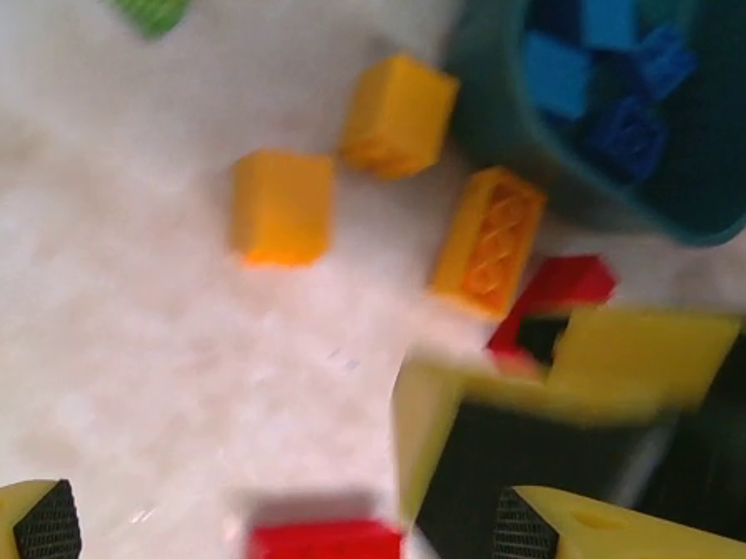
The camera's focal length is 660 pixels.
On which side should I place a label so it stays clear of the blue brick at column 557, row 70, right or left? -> left
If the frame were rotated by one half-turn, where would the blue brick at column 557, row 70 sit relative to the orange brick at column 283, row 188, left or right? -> left
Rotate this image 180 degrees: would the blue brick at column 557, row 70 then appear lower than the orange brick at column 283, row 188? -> yes
